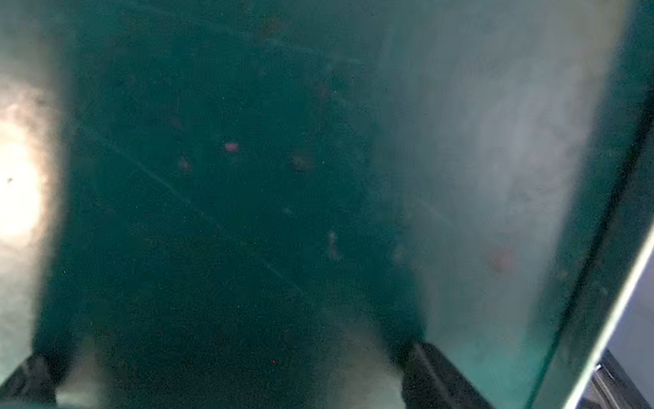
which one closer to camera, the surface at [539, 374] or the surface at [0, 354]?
the surface at [0, 354]
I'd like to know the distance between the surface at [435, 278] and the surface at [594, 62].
approximately 4.3 cm
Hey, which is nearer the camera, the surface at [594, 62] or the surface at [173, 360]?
the surface at [594, 62]
